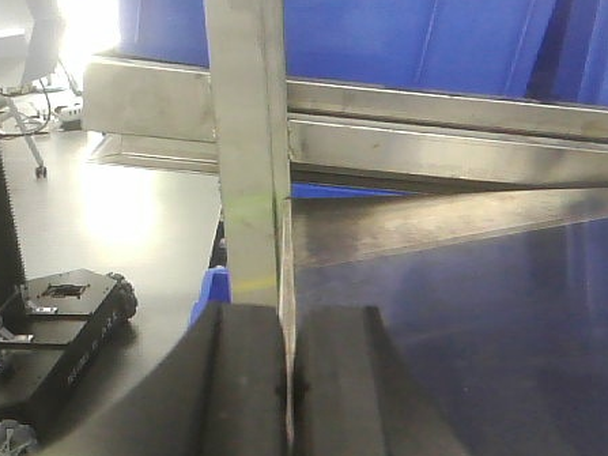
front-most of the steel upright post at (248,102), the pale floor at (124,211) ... The steel upright post.
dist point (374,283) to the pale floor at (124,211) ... 220 centimeters.
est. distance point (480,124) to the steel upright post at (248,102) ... 23 centimeters.
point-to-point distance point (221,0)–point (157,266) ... 166 centimeters.
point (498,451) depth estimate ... 30 centimeters.
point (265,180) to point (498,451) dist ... 35 centimeters.
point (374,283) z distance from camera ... 44 centimeters.
